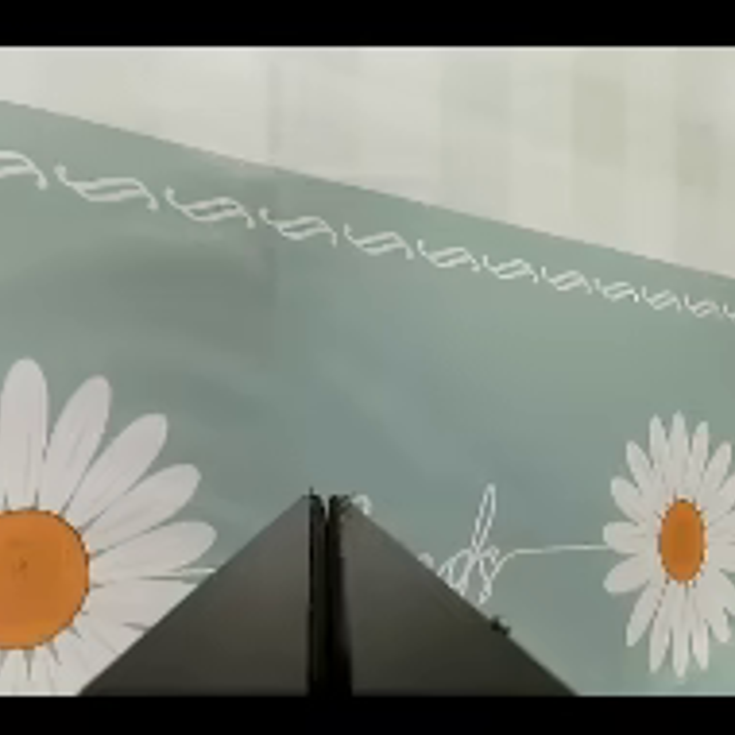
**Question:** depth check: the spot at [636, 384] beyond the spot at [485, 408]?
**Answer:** yes

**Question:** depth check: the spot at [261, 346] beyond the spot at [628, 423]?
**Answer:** no

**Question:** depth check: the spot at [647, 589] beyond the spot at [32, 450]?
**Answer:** yes

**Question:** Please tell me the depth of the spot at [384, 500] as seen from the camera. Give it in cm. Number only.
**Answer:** 33.3

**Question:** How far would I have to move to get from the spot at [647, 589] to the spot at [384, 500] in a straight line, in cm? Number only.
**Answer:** 16.0

